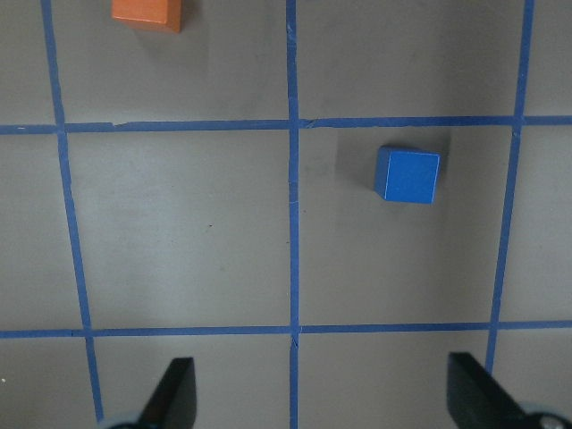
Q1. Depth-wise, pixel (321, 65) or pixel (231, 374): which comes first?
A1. pixel (321, 65)

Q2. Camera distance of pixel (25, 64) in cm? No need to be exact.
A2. 42

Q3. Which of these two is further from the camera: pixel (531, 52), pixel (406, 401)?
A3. pixel (406, 401)

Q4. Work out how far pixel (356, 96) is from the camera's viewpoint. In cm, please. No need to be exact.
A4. 43

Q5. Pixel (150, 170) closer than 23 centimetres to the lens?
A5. no

